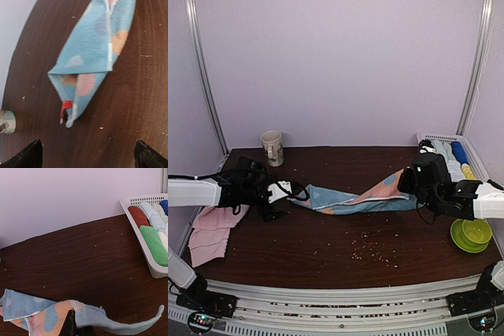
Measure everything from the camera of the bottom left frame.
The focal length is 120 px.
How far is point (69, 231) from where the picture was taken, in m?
0.519 metres

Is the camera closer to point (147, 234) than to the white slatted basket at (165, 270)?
No

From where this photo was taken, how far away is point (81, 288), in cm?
32.6 centimetres

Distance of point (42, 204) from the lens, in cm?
44.6 centimetres

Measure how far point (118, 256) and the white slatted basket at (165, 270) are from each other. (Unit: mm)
187 millimetres

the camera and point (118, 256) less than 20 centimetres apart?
No

